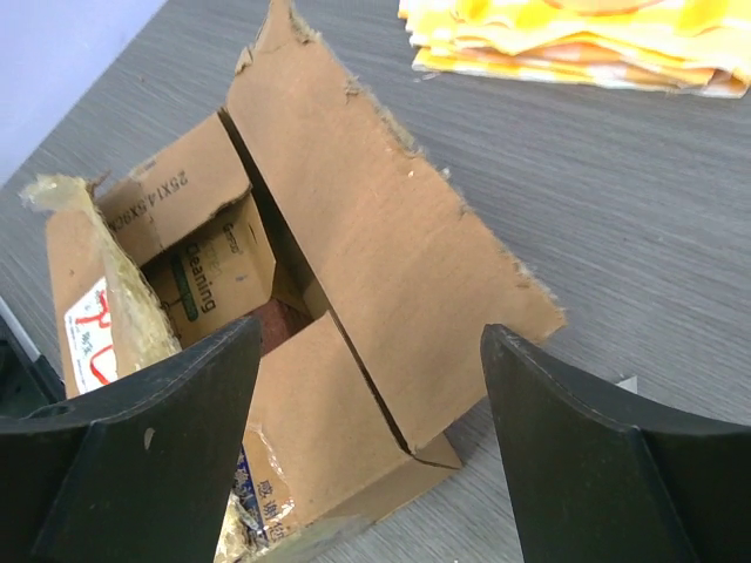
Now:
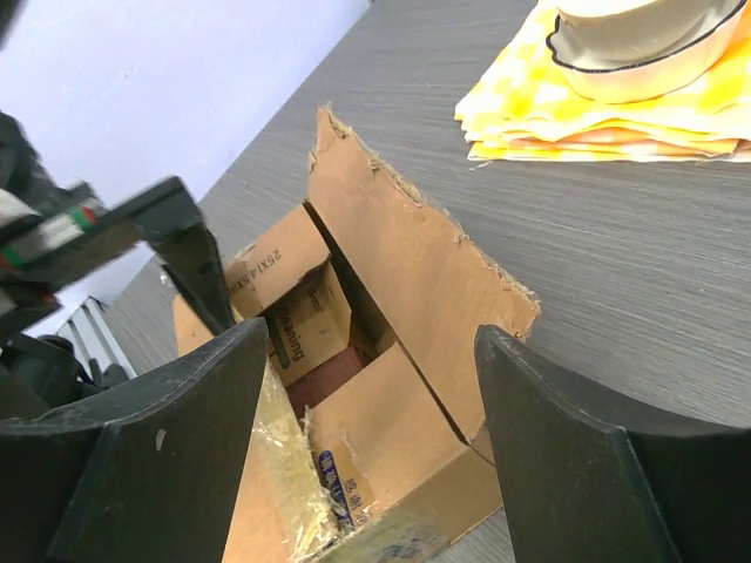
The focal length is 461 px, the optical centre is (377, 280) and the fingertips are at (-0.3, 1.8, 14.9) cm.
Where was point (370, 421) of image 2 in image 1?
[293, 411]
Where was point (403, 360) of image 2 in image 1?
[336, 336]
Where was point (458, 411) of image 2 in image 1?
[405, 412]
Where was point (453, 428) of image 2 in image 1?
[394, 432]
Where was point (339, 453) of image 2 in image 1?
[253, 447]
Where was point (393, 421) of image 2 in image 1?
[322, 415]
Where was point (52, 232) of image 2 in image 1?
out of view
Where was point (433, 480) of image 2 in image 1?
[365, 490]
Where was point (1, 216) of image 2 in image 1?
out of view
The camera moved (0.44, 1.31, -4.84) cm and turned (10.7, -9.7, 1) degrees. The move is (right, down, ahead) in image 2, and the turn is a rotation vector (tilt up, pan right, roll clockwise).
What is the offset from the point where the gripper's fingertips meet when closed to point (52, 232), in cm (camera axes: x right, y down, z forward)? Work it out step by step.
In image 1: out of view, so can't triangulate
Estimated depth ≈ 14.9 cm
Right of the camera ≈ -10.7 cm
Down from the camera ≈ -1.6 cm
Offset = (right, down, depth) − fingertips = (-10.7, -1.6, 14.9) − (-0.3, 1.8, 14.9) = (-10.4, -3.4, 0.0) cm
If I closed now, would that point be between the fingertips? no
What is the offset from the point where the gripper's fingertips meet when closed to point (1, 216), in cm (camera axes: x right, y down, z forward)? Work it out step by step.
In image 1: out of view, so can't triangulate
Estimated depth ≈ 14.1 cm
Right of the camera = (x − centre x) × depth / focal length = (1 − 377) × 14.1 / 461 = -11.5 cm
Down from the camera = (y − centre y) × depth / focal length = (216 − 280) × 14.1 / 461 = -2.0 cm
Offset = (right, down, depth) − fingertips = (-11.5, -2.0, 14.1) − (-0.3, 1.8, 14.9) = (-11.2, -3.8, -0.8) cm
If I closed now, would that point be between the fingertips? no
